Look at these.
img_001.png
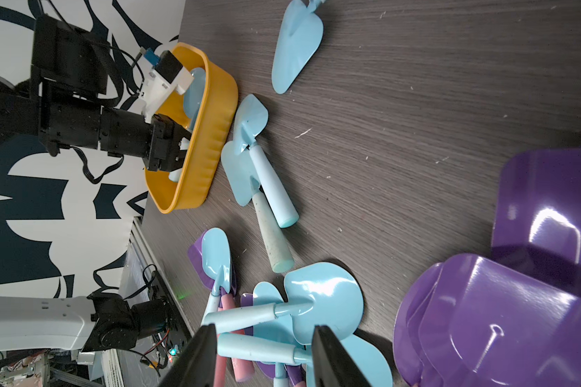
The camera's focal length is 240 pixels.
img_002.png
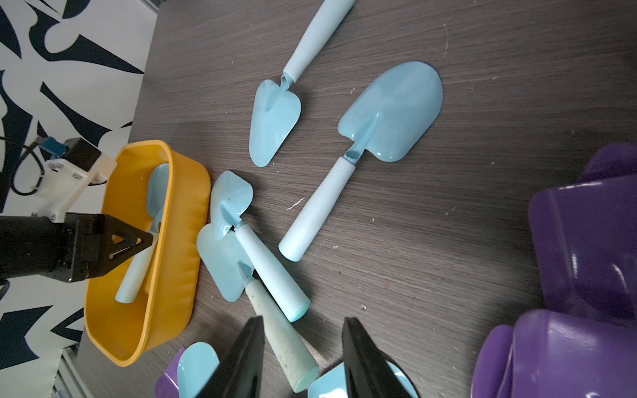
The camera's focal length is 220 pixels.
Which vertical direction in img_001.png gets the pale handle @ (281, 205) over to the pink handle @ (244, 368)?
down
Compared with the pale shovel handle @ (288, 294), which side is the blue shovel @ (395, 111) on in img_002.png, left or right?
right
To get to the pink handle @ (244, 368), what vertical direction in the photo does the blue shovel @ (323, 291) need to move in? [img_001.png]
down
